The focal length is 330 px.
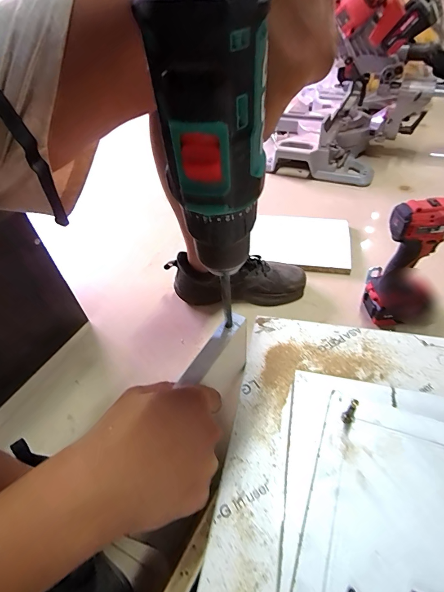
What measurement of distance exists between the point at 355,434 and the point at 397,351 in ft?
0.459

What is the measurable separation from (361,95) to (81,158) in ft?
3.738

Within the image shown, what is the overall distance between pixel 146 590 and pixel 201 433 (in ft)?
1.100

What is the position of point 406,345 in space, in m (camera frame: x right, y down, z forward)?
(0.217, 0.058, 0.390)

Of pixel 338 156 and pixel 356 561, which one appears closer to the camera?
pixel 356 561

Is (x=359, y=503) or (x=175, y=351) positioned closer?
(x=359, y=503)

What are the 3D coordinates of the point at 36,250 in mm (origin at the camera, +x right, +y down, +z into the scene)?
(-327, -79, 584)

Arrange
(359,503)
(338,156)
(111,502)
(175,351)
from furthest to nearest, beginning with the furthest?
(338,156) → (175,351) → (359,503) → (111,502)

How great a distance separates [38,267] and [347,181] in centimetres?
90.4

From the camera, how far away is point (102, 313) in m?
0.760

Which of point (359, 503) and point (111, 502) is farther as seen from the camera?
point (359, 503)

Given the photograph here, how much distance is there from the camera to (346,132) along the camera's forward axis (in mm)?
1088

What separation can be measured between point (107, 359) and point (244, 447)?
1.392ft

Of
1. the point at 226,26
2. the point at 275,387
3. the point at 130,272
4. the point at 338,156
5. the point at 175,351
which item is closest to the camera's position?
the point at 226,26

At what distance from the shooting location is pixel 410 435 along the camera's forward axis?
0.285 metres

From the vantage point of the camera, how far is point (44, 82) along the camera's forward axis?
37.2 cm

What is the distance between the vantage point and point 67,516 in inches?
7.08

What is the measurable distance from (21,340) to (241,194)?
59.0 centimetres

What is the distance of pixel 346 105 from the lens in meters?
1.182

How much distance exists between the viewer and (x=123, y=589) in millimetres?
405

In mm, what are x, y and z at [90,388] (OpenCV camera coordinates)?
(-249, 176, 629)

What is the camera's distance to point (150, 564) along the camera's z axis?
43.8 cm

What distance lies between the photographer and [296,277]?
71.3 cm
